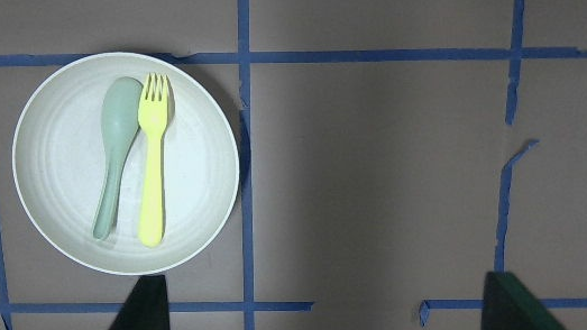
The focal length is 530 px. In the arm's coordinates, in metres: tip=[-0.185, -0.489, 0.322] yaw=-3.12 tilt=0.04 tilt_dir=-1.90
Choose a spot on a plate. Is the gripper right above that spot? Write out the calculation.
Plate: pixel (52, 173)
Spot straight below the gripper: (302, 141)
Error right in the picture ≈ -0.233 m
Error up in the picture ≈ -0.025 m
Picture right, in the arm's axes = (cos(yaw), sin(yaw)) = (cos(-3.12), sin(-3.12)) = (-1.000, -0.022)
Picture up, in the arm's axes = (-sin(yaw), cos(yaw)) = (0.022, -1.000)
Move = error right × picture right + error up × picture up = -0.233 × (-1.000, -0.022) + (-0.025) × (0.022, -1.000) = (0.232, 0.030) m
New position = tip + move = (-0.185, -0.489) + (0.232, 0.030) = (0.047, -0.459) m
Length of the move = √(0.232² + 0.030²) = 0.234 m
Lined up (within 0.02 m)? 0.234 ≥ 0.02, so no
